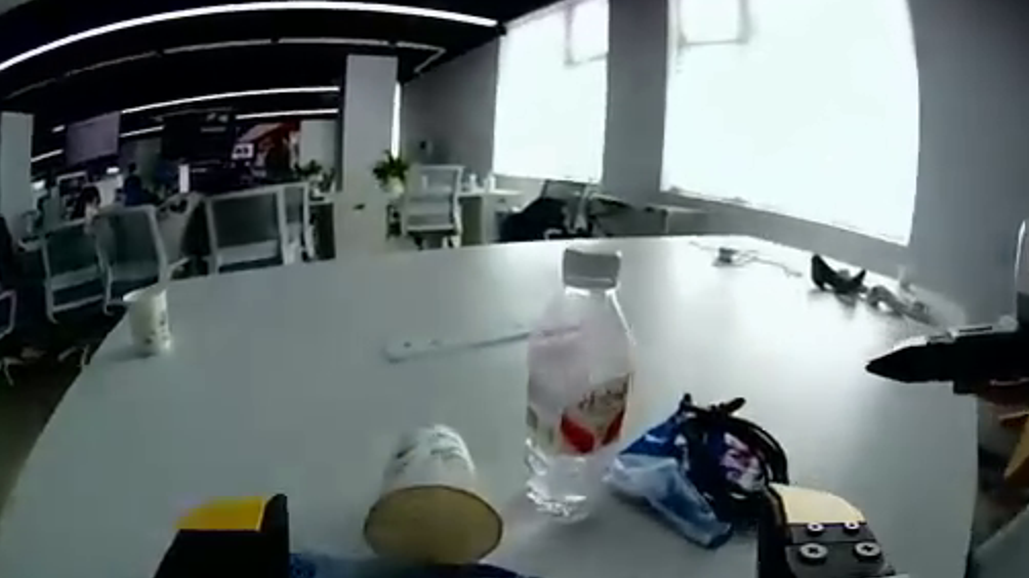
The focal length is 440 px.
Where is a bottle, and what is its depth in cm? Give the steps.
Location: (579, 351)
Endpoints: (530, 381), (628, 385)
Span in the image = sqrt((628 - 530)**2 + (385 - 381)**2) = 98 px
True span ~ 5.5 cm
Depth = focal length * true span / span in the image = 440 * 5.5 / 98 = 24.7 cm
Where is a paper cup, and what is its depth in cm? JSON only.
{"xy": [146, 304], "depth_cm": 42.1}
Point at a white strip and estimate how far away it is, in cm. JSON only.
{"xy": [287, 3], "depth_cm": 271.6}
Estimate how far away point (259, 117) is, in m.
4.789
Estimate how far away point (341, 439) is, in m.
0.337
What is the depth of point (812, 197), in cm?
191.3
